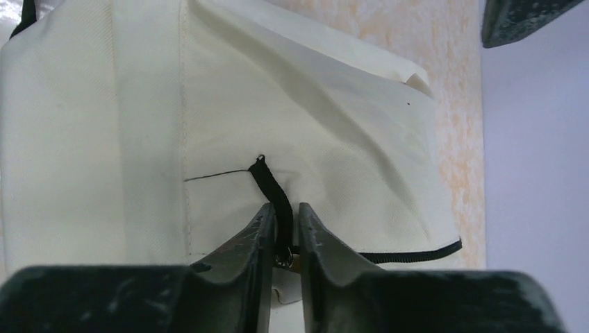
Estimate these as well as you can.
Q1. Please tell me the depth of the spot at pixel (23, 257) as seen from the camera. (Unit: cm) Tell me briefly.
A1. 14.4 cm, roughly.

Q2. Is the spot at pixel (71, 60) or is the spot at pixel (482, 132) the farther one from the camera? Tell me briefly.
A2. Looks like the spot at pixel (482, 132).

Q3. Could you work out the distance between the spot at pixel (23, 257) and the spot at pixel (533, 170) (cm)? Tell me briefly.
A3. Looks like 67.9 cm.

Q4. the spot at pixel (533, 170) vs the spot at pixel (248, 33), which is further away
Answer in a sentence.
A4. It's the spot at pixel (533, 170).

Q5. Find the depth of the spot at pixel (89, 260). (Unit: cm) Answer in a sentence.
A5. That's 14.7 cm.

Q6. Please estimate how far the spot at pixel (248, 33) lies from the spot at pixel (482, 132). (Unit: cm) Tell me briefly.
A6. 58.5 cm or so.

